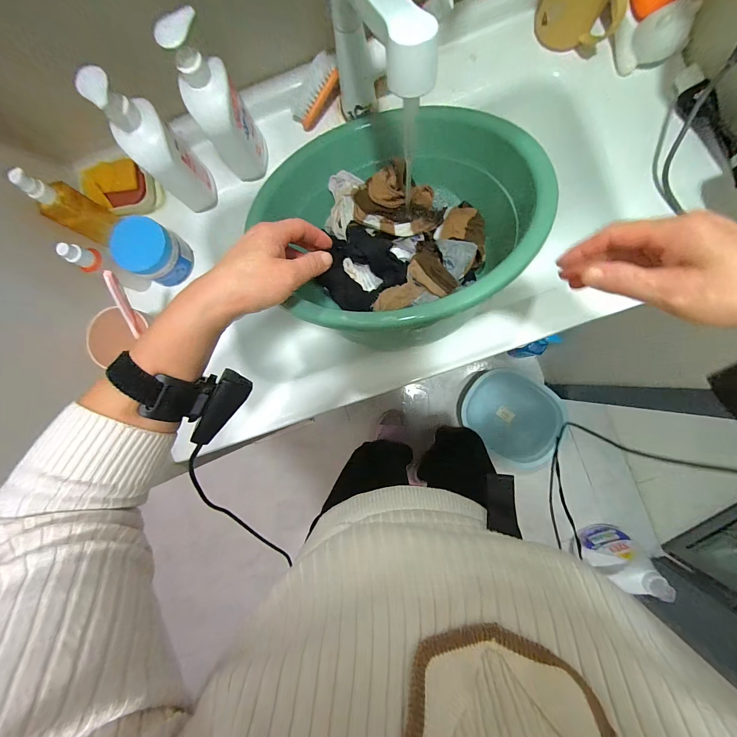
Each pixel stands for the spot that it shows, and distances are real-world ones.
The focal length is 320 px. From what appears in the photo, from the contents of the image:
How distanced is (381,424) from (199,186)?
1006mm

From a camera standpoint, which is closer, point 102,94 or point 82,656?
point 82,656

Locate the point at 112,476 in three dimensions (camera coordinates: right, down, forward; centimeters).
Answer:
(-18.8, 7.9, 23.6)

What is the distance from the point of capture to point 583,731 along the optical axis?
147 mm

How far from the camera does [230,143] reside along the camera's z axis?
0.427m

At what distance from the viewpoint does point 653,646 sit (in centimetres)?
18.2

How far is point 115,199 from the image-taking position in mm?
501

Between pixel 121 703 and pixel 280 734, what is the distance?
2.82 inches

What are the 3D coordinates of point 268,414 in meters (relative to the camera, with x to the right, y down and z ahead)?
(-0.156, 0.072, 0.499)

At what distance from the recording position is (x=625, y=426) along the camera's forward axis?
3.882ft

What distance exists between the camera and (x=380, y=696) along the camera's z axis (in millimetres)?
152

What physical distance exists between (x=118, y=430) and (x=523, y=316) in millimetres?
492

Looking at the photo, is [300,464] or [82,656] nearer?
[82,656]

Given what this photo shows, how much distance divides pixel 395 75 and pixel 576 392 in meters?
1.149

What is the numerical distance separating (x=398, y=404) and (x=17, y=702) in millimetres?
1197

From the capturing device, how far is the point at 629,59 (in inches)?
18.24

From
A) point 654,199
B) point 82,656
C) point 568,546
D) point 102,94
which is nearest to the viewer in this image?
point 82,656

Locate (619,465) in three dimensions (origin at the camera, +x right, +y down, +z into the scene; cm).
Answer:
(96.1, 37.1, 122.8)

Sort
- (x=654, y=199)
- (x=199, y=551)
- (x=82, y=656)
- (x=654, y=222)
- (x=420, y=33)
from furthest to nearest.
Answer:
(x=199, y=551) → (x=654, y=199) → (x=420, y=33) → (x=654, y=222) → (x=82, y=656)

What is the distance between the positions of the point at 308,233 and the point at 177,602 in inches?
60.49

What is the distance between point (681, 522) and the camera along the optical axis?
1.162 meters

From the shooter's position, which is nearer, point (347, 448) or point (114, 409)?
point (114, 409)

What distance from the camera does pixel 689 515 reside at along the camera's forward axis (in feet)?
3.785
